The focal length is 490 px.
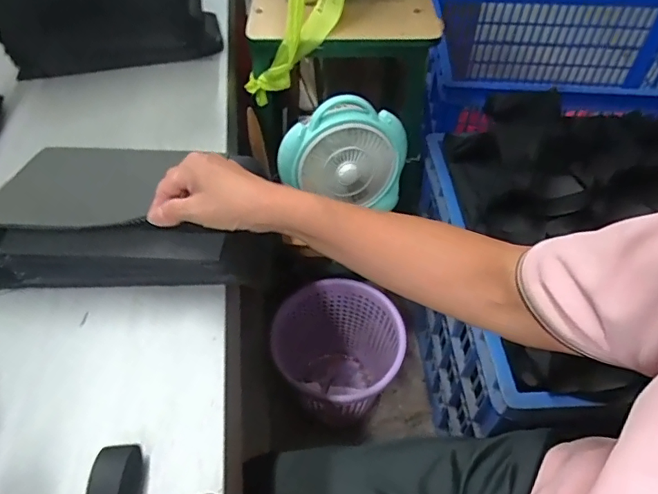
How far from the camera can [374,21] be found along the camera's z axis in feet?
3.01

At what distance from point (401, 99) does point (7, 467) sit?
1199mm

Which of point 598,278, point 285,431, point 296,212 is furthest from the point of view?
point 285,431

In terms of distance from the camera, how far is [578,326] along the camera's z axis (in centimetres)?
32.1

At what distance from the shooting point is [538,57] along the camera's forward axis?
1708 mm

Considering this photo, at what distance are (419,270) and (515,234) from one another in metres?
0.53

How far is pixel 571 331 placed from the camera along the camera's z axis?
33.1 cm

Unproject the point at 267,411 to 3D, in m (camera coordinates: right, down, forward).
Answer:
(-0.142, 0.376, 1.115)

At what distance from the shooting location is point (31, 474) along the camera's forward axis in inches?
15.71

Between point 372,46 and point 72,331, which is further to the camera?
point 372,46

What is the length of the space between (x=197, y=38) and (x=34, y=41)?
0.23 meters

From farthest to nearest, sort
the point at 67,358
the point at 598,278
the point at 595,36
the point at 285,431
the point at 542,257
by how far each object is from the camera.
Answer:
the point at 595,36 > the point at 285,431 > the point at 67,358 > the point at 542,257 > the point at 598,278

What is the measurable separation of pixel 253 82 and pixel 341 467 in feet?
2.19

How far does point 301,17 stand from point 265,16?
10.4cm

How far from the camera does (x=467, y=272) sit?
1.317ft

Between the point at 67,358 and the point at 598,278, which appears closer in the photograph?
the point at 598,278

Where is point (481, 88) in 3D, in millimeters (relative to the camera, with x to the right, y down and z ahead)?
(371, -385, 1186)

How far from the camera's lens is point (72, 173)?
1.709ft

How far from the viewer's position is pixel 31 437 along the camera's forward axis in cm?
41.9

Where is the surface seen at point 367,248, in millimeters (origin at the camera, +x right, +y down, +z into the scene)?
(33, 1, 416)

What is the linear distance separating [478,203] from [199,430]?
64.1 centimetres

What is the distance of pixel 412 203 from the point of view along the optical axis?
112.5 cm

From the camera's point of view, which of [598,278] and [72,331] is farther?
[72,331]
